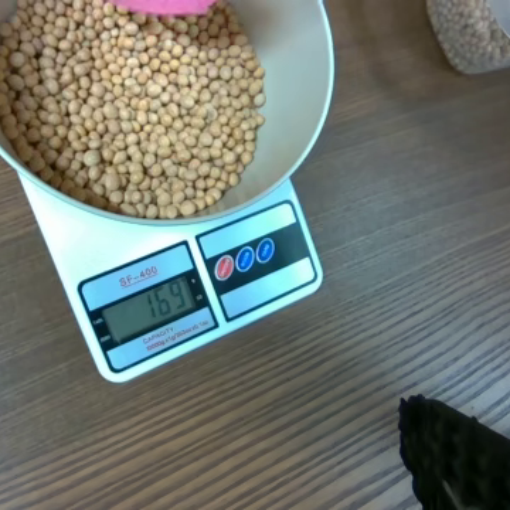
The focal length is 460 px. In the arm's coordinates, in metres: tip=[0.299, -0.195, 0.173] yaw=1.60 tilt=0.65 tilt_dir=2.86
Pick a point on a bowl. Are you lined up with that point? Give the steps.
Bowl: pixel (308, 98)
Spot straight below the gripper: (129, 360)
Error right in the image ≈ 0.076 m
Error up in the image ≈ 0.128 m
Image right, in the arm's axes = (cos(yaw), sin(yaw)) = (cos(1.60), sin(1.60)) = (-0.029, 1.000)
Image up, in the arm's axes = (-sin(yaw), cos(yaw)) = (-1.000, -0.029)
Move = error right * image right + error up * image up = 0.076 * (-0.029, 1.000) + 0.128 * (-1.000, -0.029) = (-0.130, 0.072) m
New position = tip + move = (0.299, -0.195) + (-0.130, 0.072) = (0.169, -0.123) m
Distance to move = sqrt((-0.130)^2 + 0.072^2) = 0.149 m
Lined up (within 0.02 m)? 0.149 >= 0.02, so no
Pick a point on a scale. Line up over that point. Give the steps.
Scale: pixel (272, 289)
Spot straight below the gripper: (129, 360)
Error right in the image ≈ 0.087 m
Error up in the image ≈ 0.041 m
Image right, in the arm's axes = (cos(yaw), sin(yaw)) = (cos(1.60), sin(1.60)) = (-0.029, 1.000)
Image up, in the arm's axes = (-sin(yaw), cos(yaw)) = (-1.000, -0.029)
Move = error right * image right + error up * image up = 0.087 * (-0.029, 1.000) + 0.041 * (-1.000, -0.029) = (-0.044, 0.086) m
New position = tip + move = (0.299, -0.195) + (-0.044, 0.086) = (0.255, -0.109) m
Distance to move = sqrt((-0.044)^2 + 0.086^2) = 0.097 m
Lined up already (within 0.02 m)? 0.097 >= 0.02, so no
